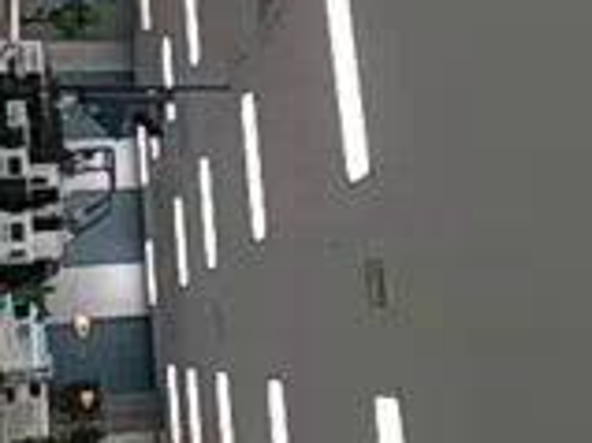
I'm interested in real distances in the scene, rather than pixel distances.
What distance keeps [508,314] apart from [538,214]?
17.52 inches

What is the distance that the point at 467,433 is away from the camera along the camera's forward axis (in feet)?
11.624

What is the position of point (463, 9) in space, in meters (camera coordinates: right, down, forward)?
(0.669, -0.866, 3.334)

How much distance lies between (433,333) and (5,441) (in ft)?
12.824

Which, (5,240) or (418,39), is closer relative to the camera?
(418,39)

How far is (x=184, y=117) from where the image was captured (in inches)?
390.39

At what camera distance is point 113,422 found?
13.150 metres

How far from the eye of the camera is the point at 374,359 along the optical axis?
453.3cm

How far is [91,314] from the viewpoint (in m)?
13.164

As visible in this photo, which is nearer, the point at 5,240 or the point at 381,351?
the point at 381,351

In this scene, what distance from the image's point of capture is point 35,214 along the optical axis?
9.293m

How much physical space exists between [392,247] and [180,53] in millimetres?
6534

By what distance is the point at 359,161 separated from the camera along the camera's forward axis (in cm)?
449.4

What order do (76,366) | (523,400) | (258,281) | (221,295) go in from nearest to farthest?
(523,400) < (258,281) < (221,295) < (76,366)

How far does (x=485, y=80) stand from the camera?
10.508ft

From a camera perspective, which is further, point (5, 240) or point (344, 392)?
point (5, 240)

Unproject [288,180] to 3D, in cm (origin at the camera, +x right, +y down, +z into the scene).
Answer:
(-7.2, -30.7, 597.7)

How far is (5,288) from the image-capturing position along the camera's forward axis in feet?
31.382

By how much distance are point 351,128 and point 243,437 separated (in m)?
4.199

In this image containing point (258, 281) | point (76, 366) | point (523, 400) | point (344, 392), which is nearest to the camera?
point (523, 400)

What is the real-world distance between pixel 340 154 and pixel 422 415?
162.5 centimetres

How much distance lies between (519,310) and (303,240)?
2740 millimetres

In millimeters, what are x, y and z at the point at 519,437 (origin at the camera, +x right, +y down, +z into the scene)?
(813, 796, 3157)
